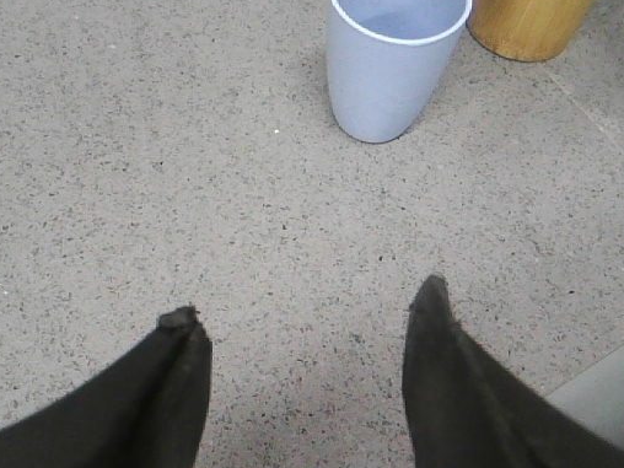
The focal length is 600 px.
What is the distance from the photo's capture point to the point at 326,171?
0.392 m

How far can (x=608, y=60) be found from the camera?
0.453 m

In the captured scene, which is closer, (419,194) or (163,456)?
(163,456)

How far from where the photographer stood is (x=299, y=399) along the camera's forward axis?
32.3 cm

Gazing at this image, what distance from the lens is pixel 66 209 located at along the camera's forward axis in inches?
14.51

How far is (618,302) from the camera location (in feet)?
1.181

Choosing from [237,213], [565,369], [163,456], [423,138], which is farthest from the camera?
[423,138]

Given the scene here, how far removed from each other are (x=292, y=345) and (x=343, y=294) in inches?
1.67

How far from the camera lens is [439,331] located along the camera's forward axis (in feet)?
0.361

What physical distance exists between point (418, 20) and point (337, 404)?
23.3 cm

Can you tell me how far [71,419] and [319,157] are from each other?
32.9 cm

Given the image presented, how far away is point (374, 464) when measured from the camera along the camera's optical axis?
0.310 m

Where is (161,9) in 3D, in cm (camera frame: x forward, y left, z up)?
(45.3, 11.3, 16.9)

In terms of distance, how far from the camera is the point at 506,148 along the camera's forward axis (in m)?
0.409

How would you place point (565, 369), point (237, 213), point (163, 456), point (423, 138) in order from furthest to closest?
point (423, 138)
point (237, 213)
point (565, 369)
point (163, 456)

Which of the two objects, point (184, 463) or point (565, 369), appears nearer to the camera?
point (184, 463)

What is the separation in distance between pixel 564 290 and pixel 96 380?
1.077ft

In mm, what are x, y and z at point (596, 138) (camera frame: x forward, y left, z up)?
(417, -198, 67)

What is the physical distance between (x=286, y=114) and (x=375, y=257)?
4.75 inches

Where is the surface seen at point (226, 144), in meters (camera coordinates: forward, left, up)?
(0.398, 0.056, 0.059)

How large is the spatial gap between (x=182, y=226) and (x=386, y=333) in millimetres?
138

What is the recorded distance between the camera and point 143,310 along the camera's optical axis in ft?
1.120

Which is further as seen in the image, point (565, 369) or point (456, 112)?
point (456, 112)
